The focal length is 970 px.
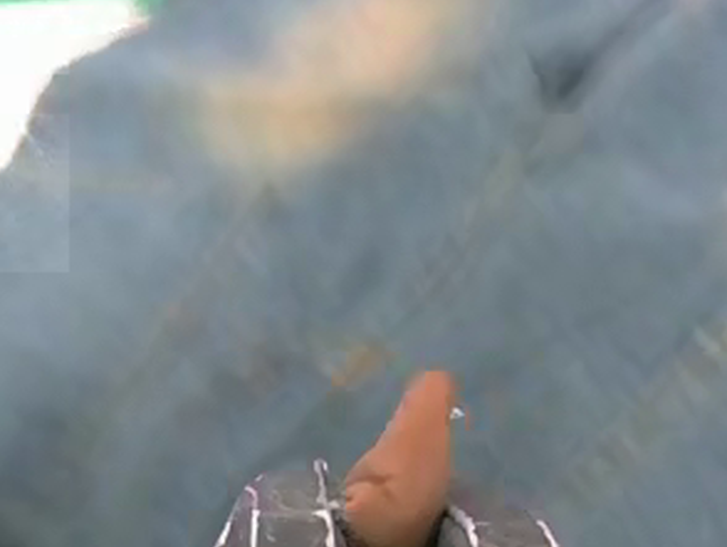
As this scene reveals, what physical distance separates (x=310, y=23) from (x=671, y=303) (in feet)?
0.794

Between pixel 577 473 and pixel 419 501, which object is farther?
pixel 577 473

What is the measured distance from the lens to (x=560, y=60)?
0.384m

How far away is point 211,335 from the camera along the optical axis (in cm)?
32.9

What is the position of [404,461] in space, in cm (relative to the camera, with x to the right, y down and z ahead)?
(0.4, 1.7, 8.6)

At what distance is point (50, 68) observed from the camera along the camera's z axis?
504 millimetres

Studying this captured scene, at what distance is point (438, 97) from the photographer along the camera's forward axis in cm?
39.3

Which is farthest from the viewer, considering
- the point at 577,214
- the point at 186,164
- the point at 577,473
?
the point at 186,164

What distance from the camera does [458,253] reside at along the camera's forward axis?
0.325 metres

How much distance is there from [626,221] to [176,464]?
0.160 m

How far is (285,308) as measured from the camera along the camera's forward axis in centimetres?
33.0

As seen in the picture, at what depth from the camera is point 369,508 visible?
0.264 feet

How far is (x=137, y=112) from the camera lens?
441 millimetres

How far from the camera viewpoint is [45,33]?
0.536 metres

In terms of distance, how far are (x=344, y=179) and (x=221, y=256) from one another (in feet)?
0.180

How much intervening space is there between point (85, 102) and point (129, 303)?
14.2 cm

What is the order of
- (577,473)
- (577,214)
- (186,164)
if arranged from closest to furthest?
(577,473) → (577,214) → (186,164)

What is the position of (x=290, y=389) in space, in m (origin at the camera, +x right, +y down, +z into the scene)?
(-0.023, 0.037, 0.299)

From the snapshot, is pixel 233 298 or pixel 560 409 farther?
pixel 233 298

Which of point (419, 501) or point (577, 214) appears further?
point (577, 214)

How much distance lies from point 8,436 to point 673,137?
244 mm

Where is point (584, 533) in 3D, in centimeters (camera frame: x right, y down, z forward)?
(5.7, 6.7, 24.8)

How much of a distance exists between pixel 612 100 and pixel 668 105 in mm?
19
